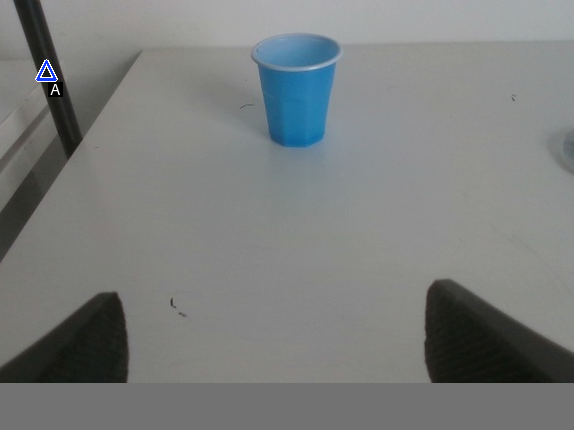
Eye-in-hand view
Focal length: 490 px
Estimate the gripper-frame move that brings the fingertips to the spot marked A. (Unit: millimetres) 182 mm to the left, 16 mm up, 318 mm forward
